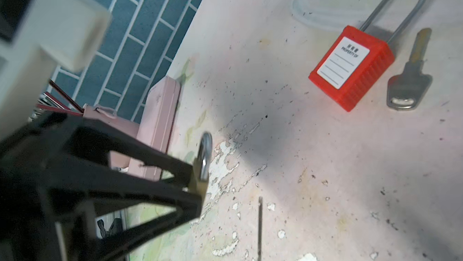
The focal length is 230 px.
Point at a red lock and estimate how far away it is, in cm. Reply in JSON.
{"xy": [358, 58], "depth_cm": 16.0}
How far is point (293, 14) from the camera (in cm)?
25.8
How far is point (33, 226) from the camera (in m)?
0.105
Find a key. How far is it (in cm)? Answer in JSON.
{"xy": [408, 86], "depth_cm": 15.0}
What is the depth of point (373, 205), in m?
0.147
